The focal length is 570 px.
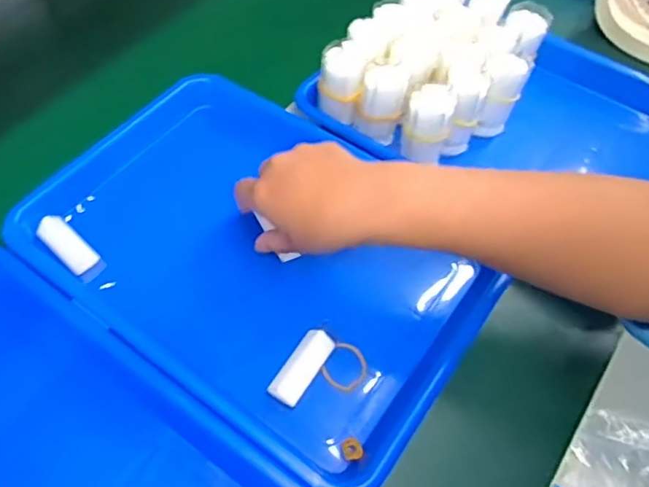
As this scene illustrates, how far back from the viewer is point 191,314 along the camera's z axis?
41.8 centimetres

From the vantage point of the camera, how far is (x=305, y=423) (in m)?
0.373

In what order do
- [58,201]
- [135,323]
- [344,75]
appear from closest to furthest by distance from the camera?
[135,323] → [58,201] → [344,75]

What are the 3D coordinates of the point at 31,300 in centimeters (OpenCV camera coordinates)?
(-20.9, 4.1, 37.4)

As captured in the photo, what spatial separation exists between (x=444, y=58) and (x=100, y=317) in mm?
356

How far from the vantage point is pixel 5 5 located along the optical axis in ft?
4.054

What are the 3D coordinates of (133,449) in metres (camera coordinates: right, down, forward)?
(-0.123, 0.132, 0.342)

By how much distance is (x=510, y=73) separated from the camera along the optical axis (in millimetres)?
504

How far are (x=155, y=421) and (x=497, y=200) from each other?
250mm

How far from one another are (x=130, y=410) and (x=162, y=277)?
0.380 feet

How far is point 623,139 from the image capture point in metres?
0.607

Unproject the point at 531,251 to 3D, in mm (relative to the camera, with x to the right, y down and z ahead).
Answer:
(115, 6, 348)

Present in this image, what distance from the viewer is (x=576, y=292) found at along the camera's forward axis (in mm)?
354

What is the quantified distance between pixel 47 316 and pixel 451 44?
40.3 cm

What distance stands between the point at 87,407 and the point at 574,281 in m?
0.309

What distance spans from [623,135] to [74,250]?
0.527m

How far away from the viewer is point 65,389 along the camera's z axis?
353 millimetres

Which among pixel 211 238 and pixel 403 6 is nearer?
pixel 211 238

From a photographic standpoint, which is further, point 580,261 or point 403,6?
point 403,6

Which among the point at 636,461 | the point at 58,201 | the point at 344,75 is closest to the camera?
the point at 58,201

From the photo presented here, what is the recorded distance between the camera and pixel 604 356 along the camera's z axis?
1.412 feet

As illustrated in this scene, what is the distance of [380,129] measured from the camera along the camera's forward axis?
1.682ft
